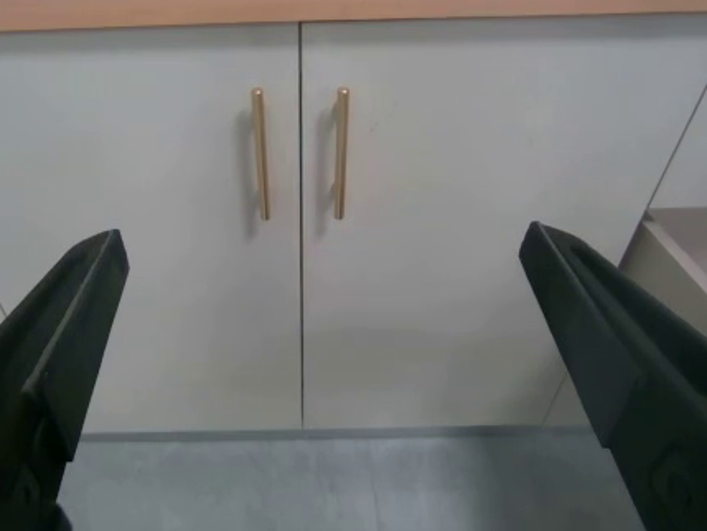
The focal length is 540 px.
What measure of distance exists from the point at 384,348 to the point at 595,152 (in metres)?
0.347

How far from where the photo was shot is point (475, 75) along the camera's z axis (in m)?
0.495

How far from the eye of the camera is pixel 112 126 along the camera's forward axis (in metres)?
0.480

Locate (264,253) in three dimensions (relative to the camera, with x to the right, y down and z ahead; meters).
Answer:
(-0.103, -0.014, 0.601)

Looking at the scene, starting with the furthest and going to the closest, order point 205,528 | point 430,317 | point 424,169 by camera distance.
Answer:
point 205,528 → point 430,317 → point 424,169

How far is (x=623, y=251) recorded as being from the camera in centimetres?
65.1

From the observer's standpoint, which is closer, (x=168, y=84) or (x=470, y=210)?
(x=168, y=84)

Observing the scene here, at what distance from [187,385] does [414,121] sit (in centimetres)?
48.0

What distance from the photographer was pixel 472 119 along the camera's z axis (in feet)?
1.717

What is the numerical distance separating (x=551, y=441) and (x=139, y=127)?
859 mm

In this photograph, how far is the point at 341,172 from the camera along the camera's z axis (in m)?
0.518

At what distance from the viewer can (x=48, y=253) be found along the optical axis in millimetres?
563

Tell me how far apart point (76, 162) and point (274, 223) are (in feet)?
0.696

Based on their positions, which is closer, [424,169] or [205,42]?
[205,42]

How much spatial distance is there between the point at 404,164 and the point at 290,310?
0.238m

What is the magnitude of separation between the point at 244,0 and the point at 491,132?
26.2 cm

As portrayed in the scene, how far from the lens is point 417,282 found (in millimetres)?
656

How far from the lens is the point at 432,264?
63.9cm

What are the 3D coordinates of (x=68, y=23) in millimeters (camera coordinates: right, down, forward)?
(-237, -202, 414)

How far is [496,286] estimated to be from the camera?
26.47 inches

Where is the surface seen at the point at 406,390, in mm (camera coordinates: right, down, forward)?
(75, 185, 798)

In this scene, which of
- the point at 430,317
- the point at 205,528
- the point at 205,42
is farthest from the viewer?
the point at 205,528

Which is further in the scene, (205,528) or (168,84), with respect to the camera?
(205,528)
